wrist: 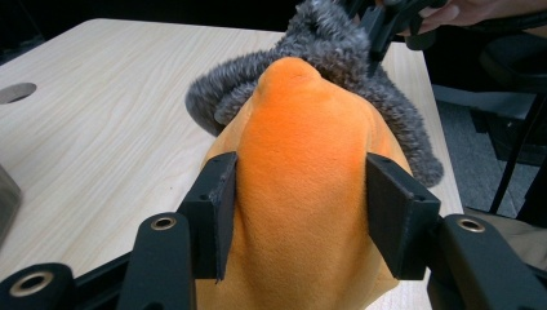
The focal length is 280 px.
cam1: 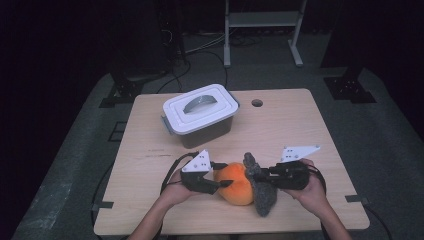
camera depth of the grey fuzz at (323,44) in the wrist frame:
120 mm
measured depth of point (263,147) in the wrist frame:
93 mm
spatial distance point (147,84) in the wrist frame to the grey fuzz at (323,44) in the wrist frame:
310 mm
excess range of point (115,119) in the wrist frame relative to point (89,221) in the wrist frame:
91 mm
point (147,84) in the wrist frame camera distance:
364 mm
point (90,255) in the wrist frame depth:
203 mm
